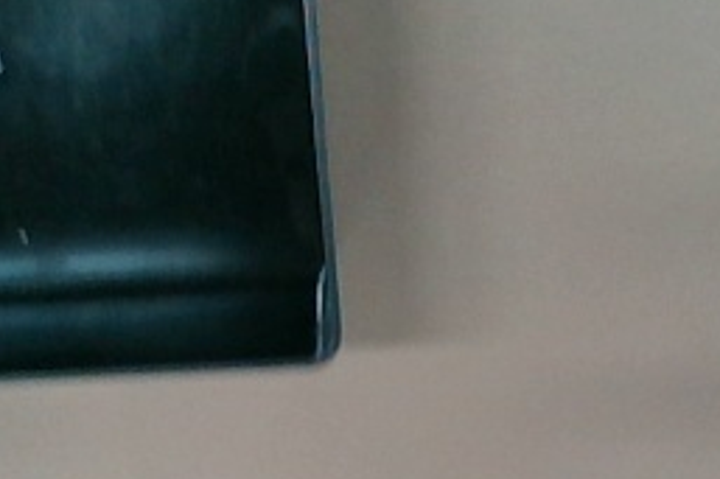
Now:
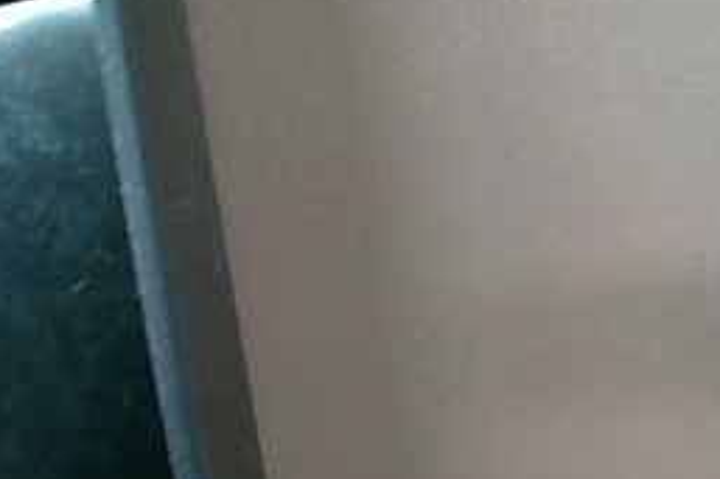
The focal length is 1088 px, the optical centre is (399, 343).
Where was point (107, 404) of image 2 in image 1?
[243, 40]
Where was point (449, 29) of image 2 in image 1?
out of view
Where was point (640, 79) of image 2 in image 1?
out of view
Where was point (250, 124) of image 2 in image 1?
out of view
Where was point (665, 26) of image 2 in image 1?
out of view
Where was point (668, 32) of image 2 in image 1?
out of view
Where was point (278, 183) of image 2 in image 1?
out of view
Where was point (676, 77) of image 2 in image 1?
out of view
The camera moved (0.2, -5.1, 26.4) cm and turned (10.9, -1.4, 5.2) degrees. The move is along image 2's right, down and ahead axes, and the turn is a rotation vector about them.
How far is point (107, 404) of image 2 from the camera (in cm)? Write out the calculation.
Match in image 1: (243, 40)
Lens distortion: small
Without the rotation = (243, 40) rotated by (-10.9, 1.4, -5.2) degrees = (258, 268)
Disparity in x = 258 − 107 = 151 px
Pixels from centre = 258 − 399 = -141 px
Depth = (focal length × move right − pixels from centre × move ahead) ÷ disparity = (1088 × 0.2 − (-141) × 26.4) ÷ 151 = (217.6 − (-3722.4)) ÷ 151 = 3940 ÷ 151 = 26.1 cm
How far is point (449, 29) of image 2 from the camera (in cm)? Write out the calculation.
Match in image 1: out of view, so can't triangulate
Depth ≈ 24.8 cm
